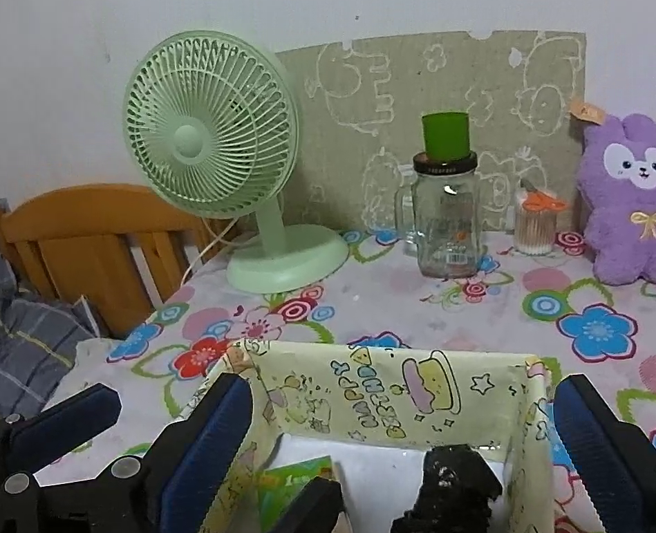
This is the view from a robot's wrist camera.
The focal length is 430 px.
- what is the distance from camera to the cotton-swab pot at x=535, y=223 minus the distance to the pale yellow birthday-print box at x=385, y=386
No need to be exact.
- 9 inches.
- Which object has the greater depth, pixel x=363, y=282 or the purple plush bunny at x=637, y=202?
- Pixel x=363, y=282.
- Estimate the depth separation of pixel x=469, y=108 relative to the green desk fan at x=219, y=157. No need to be exact.
- 4 inches.
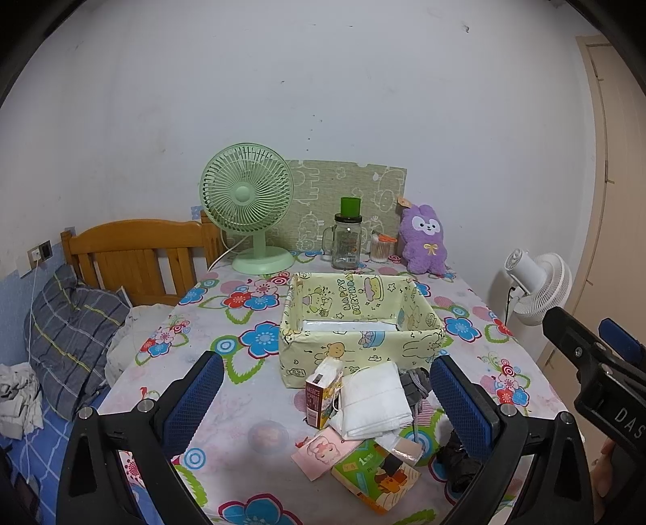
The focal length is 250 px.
- what is the distance from camera to the floral table at x=242, y=404 minus the distance to the colourful booklet at x=376, y=481
No need to be exact.
- 4 inches.
- Which object has the greater depth, pixel x=359, y=277 or pixel x=384, y=138?
- Pixel x=384, y=138.
- Estimate the depth separation of pixel x=511, y=209 relative to pixel x=334, y=458. No need to be exact.
- 20 inches.
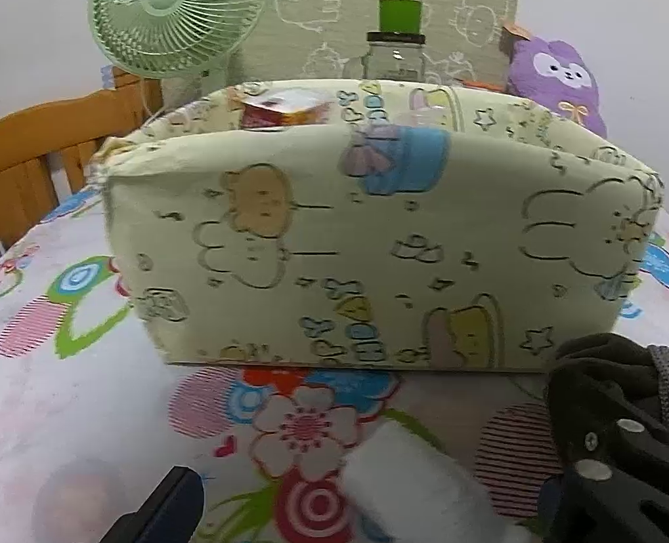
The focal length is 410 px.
- Which object has the greater depth, pixel x=488, y=143 or pixel x=400, y=257?
- Pixel x=400, y=257.
- Estimate the depth separation of pixel x=606, y=145 relative to pixel x=294, y=160. No need to be exact.
- 1 inch.
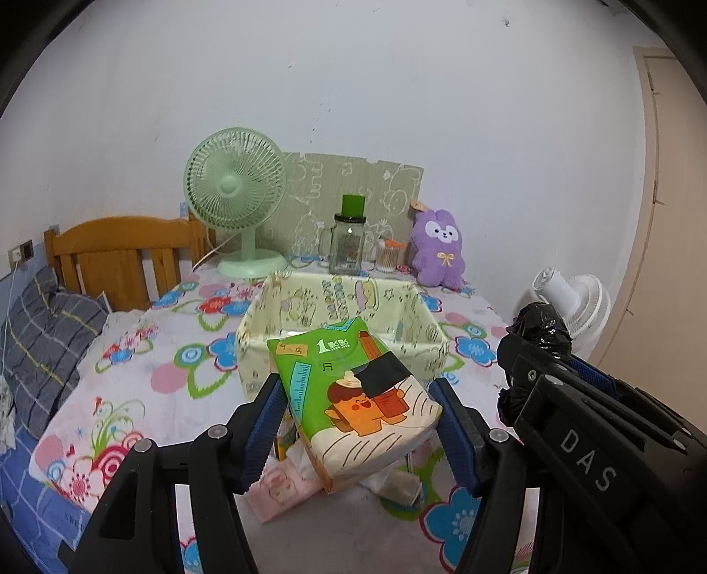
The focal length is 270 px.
- Which object has the greater depth, the green tissue pack at x=353, y=397 or the flowered tablecloth at x=132, y=388?
- The flowered tablecloth.
- Estimate the depth separation of pixel x=509, y=288 relative to pixel x=347, y=202. No need to be exact.
- 10 inches.
